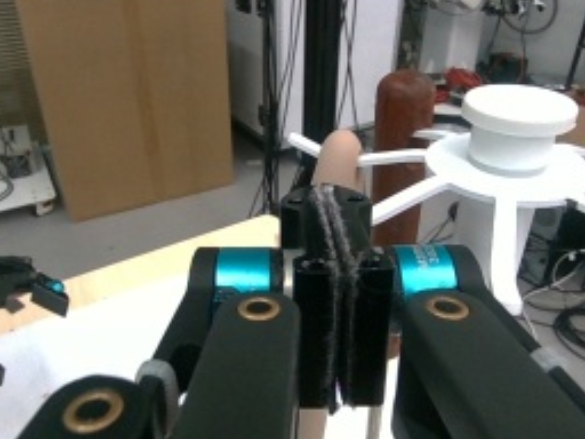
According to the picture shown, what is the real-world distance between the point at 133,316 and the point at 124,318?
1.2cm

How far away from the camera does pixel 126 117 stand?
1937mm

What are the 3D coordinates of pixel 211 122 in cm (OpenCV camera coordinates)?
(-35.4, -42.3, 214.2)

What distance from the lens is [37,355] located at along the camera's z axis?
1.977ft

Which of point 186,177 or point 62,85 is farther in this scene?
point 186,177

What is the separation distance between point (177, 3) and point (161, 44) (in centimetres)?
16.3

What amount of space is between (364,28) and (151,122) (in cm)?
112.0

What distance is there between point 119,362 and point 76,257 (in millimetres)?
1369

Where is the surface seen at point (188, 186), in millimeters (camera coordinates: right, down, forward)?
(-471, -150, 2230)

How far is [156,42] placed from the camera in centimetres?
185.1

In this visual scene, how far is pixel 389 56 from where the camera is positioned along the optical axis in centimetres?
254.0

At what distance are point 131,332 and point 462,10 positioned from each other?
2.67m

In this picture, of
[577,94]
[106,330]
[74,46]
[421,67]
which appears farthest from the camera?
[421,67]

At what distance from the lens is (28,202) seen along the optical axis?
1.99 metres

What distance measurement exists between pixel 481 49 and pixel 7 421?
349.7 cm

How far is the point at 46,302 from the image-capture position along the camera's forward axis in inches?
18.99

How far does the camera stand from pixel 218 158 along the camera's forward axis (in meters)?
2.25

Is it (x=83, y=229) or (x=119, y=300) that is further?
(x=83, y=229)

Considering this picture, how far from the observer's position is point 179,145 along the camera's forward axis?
6.937ft

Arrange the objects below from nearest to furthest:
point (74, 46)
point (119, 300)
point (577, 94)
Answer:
point (119, 300) < point (74, 46) < point (577, 94)

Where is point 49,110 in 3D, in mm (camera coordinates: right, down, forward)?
(-899, -401, 1784)

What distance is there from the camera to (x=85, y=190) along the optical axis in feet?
6.55
